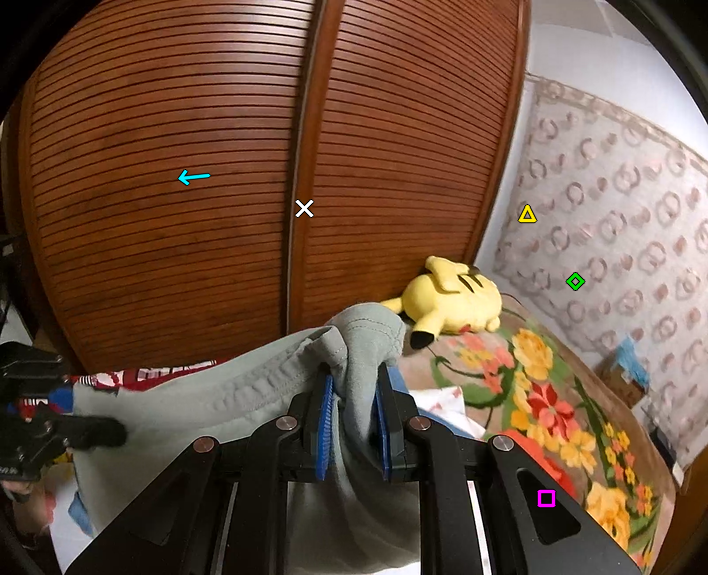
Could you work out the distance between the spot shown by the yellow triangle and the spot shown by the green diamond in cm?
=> ~54.8 cm.
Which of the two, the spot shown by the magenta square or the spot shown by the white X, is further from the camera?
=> The spot shown by the white X.
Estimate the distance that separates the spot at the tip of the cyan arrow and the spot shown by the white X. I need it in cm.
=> ~29.3 cm.
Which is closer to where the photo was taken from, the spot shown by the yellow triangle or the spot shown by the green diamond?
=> The spot shown by the green diamond.
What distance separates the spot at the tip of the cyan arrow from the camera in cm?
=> ~44.5 cm.
